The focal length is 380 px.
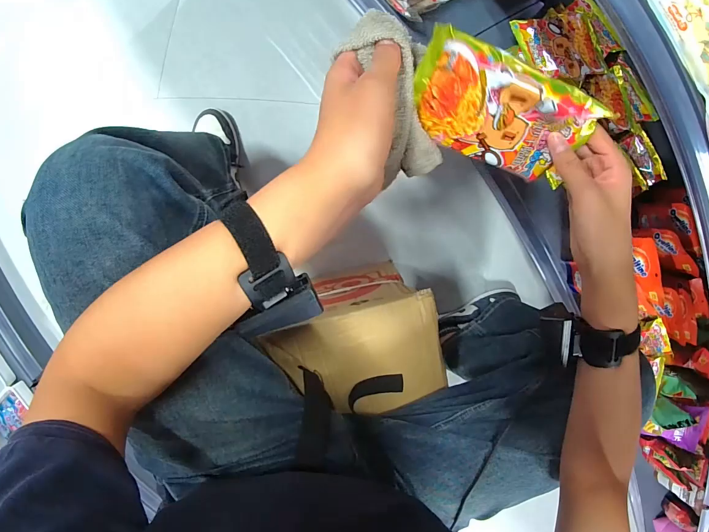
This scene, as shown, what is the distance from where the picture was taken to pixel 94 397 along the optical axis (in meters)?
0.198

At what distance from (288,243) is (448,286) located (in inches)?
25.39

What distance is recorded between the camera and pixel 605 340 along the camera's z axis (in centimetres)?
27.7

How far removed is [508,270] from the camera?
0.868 m

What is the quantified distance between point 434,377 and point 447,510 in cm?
20.2

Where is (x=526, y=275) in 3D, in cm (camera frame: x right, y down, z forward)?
(42.6, 2.7, 86.2)

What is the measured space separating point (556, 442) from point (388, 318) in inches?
10.92

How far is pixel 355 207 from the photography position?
258mm

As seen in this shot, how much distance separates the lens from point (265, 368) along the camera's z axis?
1.255 feet

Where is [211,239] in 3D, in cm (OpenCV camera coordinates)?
(-9.0, -1.6, 22.5)

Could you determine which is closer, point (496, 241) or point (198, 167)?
point (198, 167)

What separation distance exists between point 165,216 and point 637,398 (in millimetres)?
460

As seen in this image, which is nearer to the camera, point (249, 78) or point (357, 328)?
point (357, 328)

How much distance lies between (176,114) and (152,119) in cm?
6.3

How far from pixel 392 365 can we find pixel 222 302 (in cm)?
34.7

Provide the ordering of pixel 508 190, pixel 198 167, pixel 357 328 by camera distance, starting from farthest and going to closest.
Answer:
pixel 508 190 > pixel 357 328 > pixel 198 167

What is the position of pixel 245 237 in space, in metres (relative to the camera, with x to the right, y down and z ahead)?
(-0.069, -0.018, 0.230)

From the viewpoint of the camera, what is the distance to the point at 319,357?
0.516 m

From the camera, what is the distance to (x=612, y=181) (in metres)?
0.248

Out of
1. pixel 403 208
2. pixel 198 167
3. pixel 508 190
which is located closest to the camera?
pixel 198 167

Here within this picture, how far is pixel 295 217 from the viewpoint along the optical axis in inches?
9.23

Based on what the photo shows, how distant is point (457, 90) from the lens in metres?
0.246

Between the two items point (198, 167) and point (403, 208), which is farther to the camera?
point (403, 208)
